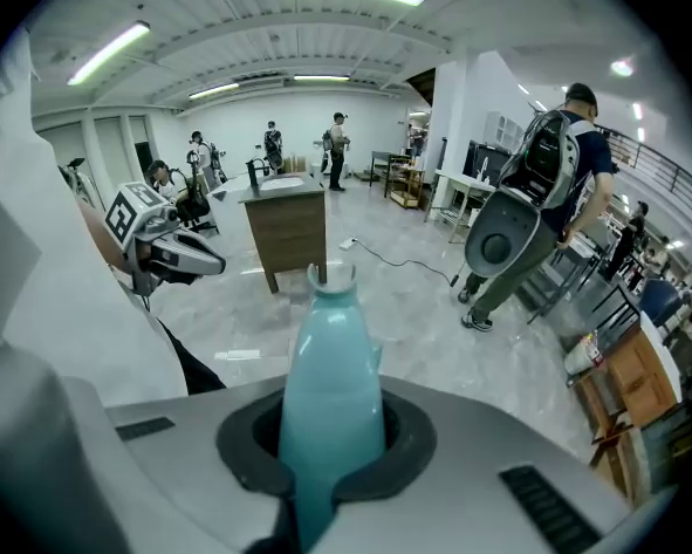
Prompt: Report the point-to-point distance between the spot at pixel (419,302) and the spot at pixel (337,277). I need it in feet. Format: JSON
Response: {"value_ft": 2.3}

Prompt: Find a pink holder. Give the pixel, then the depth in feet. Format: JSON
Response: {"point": null, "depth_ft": null}

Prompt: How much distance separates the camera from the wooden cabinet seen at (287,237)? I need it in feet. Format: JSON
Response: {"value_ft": 3.6}

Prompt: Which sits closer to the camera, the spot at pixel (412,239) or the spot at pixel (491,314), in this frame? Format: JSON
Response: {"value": "spot at pixel (491,314)"}

